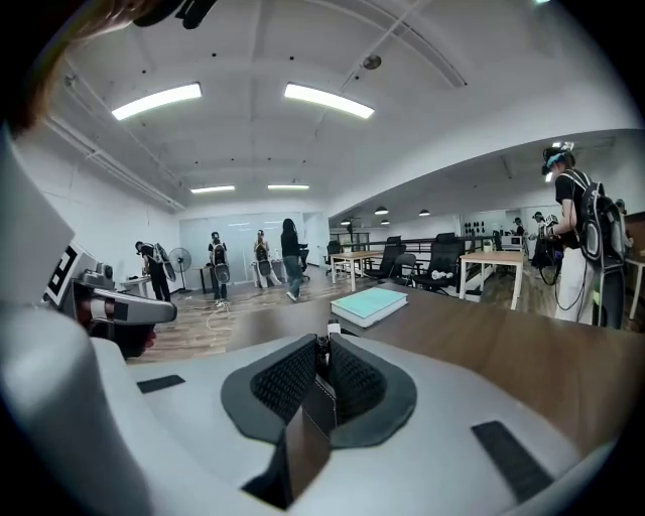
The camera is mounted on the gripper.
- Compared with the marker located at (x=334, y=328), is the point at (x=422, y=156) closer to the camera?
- No.
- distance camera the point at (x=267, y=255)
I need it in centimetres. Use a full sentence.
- Seen from the camera, the point at (x=267, y=255) lies at a depth of 383.9 centimetres.
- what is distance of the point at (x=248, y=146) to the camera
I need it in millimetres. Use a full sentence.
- The range from the camera to the point at (x=248, y=146) is 3182 millimetres.
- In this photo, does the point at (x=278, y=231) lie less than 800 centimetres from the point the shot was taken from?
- Yes.
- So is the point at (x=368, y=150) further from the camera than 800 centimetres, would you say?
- No.
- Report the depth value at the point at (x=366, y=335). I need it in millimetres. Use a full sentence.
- From the viewpoint of this photo, the point at (x=366, y=335) is 384 millimetres away.
